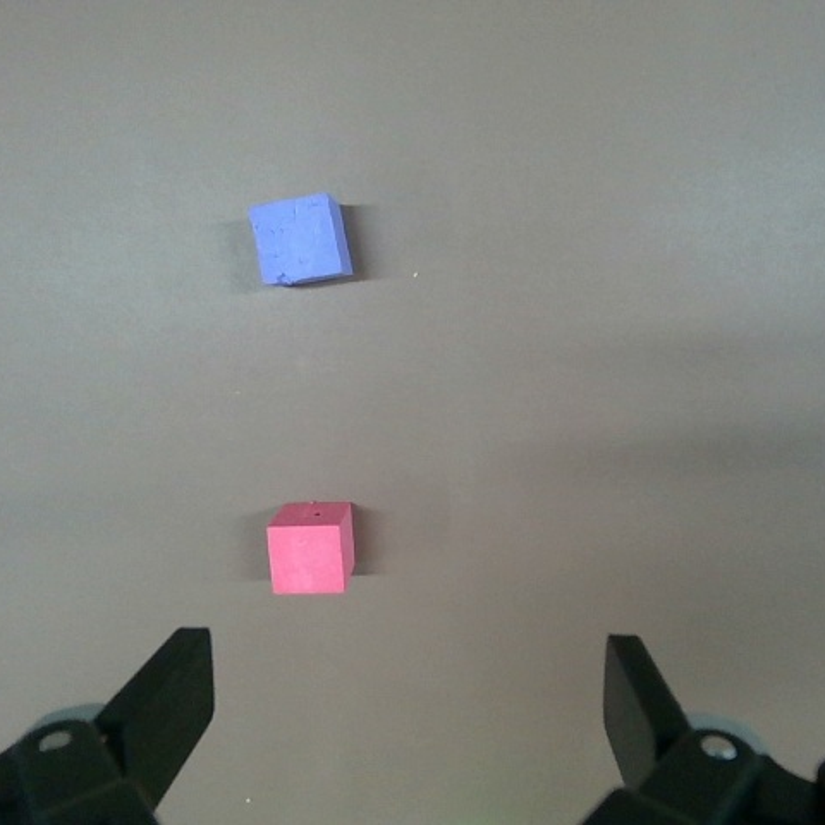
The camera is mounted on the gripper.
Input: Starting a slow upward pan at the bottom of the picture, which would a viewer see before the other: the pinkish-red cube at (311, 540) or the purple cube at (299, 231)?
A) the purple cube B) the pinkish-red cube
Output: B)
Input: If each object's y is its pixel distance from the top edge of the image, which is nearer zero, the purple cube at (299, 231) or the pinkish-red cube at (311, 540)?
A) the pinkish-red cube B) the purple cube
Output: B)
